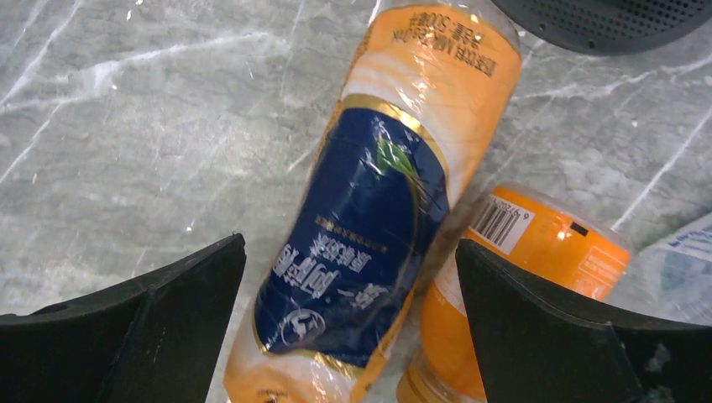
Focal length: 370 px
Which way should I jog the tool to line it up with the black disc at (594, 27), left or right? Right
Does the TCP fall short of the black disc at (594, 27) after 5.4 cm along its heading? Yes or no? Yes
